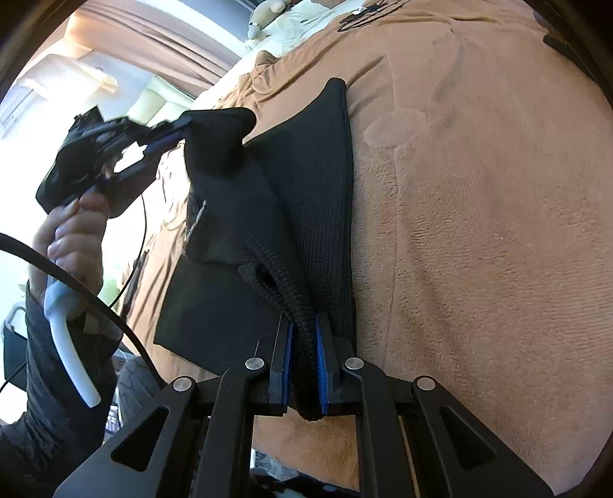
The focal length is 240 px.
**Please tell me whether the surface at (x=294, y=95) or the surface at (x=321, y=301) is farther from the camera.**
the surface at (x=294, y=95)

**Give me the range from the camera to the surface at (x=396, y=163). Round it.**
about 6 in

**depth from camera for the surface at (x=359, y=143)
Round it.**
about 8 in

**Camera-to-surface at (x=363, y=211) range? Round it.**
about 6 in

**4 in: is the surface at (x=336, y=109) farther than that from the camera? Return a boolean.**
true

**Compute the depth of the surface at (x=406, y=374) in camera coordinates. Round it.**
about 4 in

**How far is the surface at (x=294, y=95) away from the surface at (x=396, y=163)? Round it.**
about 15 in

